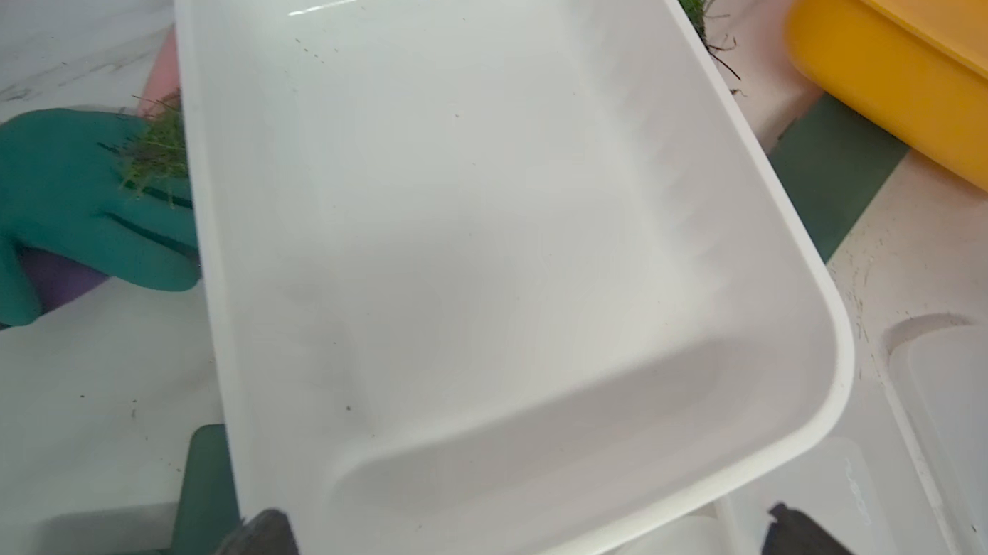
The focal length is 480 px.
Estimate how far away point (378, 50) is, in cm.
32.2
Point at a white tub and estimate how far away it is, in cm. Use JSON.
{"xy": [494, 231], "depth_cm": 28.5}
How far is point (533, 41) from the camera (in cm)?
33.6
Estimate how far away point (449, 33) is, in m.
0.33
